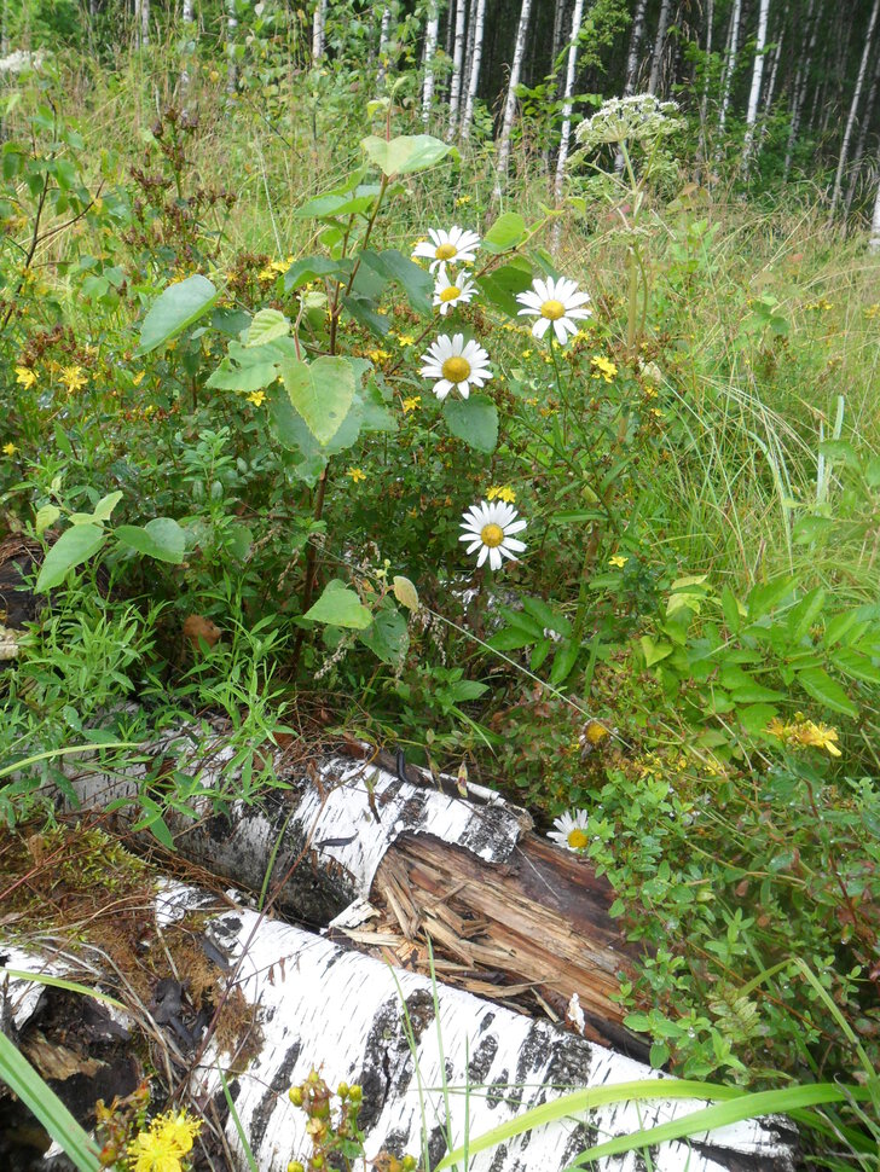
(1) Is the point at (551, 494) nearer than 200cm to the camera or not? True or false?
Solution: true
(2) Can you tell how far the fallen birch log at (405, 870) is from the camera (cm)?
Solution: 77.0
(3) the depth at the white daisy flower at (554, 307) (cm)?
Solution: 88.6
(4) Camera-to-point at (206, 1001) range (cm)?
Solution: 67.8
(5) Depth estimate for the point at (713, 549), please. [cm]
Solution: 111.6
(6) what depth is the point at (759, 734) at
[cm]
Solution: 79.6
